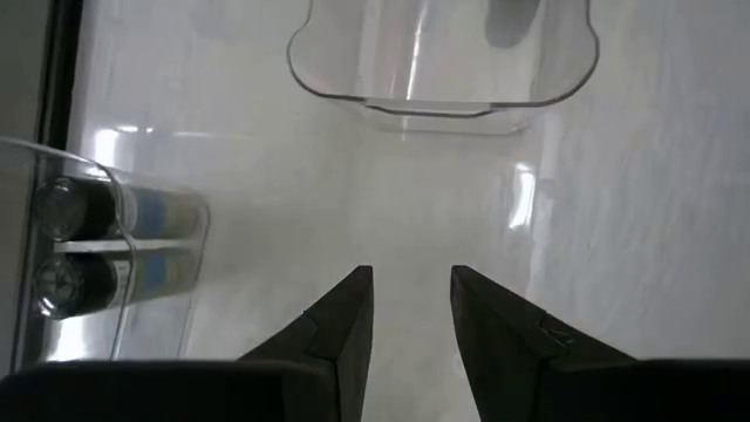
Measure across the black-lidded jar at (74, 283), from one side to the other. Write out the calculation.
Real size ~ 4.0 cm
Edges: (69, 255), (81, 315)
Apparent size = sqrt((81 - 69)**2 + (315 - 255)**2) = 61 px
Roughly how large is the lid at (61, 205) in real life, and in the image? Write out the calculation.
Real size ~ 3.8 cm
Edges: (41, 230), (76, 188)
Apparent size = sqrt((76 - 41)**2 + (230 - 188)**2) = 55 px
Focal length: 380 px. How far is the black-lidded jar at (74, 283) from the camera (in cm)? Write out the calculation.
Depth = focal length * real size / apparent size = 380 * 4.0 / 61 = 24.9 cm
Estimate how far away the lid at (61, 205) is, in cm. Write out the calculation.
Depth = focal length * real size / apparent size = 380 * 3.8 / 55 = 26.3 cm
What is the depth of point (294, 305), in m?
0.328
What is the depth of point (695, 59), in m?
0.273
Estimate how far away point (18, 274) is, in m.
0.367
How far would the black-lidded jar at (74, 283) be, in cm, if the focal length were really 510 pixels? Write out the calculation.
Depth = focal length * real size / apparent size = 510 * 4.0 / 61 = 33.4 cm
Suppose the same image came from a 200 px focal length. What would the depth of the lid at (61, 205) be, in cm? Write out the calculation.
Depth = focal length * real size / apparent size = 200 * 3.8 / 55 = 13.8 cm
